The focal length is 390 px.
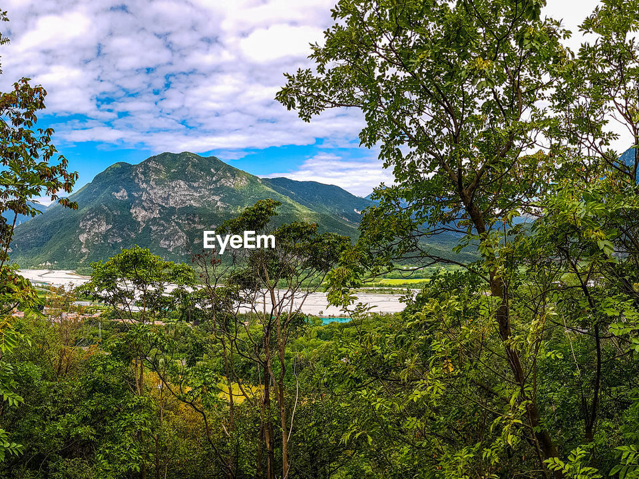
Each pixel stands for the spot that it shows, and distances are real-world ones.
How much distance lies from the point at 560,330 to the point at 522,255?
7.01ft

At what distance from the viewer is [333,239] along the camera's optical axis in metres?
11.8

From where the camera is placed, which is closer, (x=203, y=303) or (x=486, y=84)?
(x=486, y=84)

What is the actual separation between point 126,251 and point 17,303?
8.32m

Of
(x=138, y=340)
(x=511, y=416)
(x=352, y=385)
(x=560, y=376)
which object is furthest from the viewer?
(x=138, y=340)

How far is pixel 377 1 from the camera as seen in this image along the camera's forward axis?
468 cm

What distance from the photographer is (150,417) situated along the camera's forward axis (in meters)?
13.2

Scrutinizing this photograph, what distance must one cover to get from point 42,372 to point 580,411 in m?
21.0

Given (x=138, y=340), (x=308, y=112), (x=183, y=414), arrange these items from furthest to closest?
(x=183, y=414)
(x=138, y=340)
(x=308, y=112)

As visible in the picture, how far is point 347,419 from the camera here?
772cm

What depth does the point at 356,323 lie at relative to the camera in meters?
5.02

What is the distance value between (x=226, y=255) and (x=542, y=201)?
32.0ft

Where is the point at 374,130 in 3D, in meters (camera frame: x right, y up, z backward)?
(0.73, 1.45, -5.19)

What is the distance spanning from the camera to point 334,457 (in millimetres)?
13093

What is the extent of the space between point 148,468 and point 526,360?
1612cm

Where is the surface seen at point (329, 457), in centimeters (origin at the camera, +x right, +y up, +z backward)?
(34, -736, -1312)

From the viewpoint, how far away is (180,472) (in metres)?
14.7

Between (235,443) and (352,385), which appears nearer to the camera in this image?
(352,385)

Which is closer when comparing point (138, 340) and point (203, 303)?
point (138, 340)

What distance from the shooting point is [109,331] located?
1985 centimetres

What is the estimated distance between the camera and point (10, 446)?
180 inches

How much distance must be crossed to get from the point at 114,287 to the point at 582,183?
43.6ft

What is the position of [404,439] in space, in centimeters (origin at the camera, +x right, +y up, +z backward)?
(120, -284, -554)
